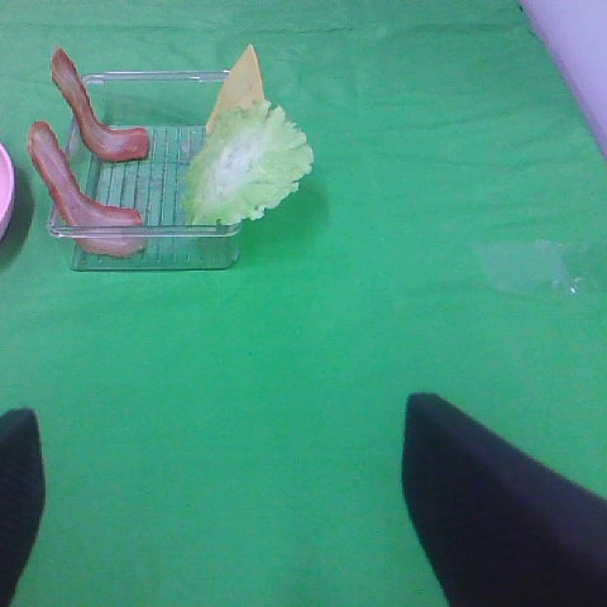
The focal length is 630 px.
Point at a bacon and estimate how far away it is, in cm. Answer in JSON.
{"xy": [110, 144], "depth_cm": 53.3}
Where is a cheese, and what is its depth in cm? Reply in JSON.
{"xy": [243, 87], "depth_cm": 49.2}
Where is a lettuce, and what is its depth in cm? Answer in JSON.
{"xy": [252, 163], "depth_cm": 44.9}
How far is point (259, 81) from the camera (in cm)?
48.0
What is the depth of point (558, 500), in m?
0.081
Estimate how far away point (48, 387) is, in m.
0.398
